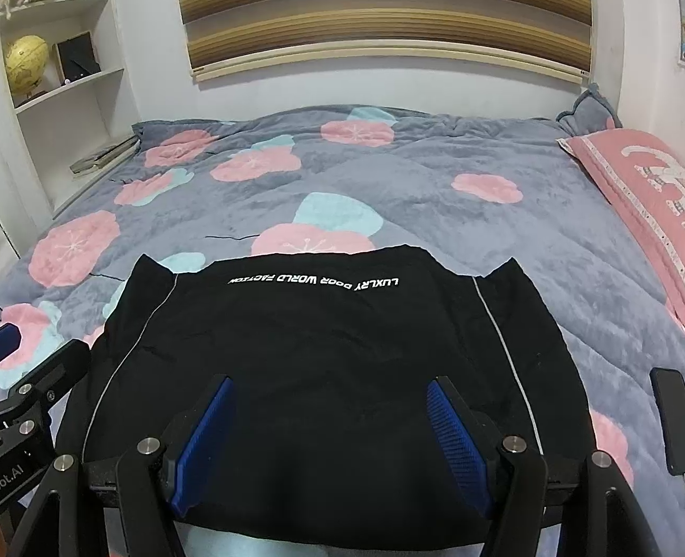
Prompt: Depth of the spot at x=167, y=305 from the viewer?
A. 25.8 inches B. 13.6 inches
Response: B. 13.6 inches

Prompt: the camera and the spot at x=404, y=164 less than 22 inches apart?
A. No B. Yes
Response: A. No

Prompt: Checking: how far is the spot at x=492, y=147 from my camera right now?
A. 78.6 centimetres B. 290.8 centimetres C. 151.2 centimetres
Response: A. 78.6 centimetres

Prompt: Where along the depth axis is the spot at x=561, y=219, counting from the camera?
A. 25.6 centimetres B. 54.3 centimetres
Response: B. 54.3 centimetres

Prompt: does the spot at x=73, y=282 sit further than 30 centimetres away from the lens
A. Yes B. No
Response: A. Yes

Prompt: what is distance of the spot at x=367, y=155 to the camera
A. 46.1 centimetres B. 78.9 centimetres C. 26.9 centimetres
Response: B. 78.9 centimetres

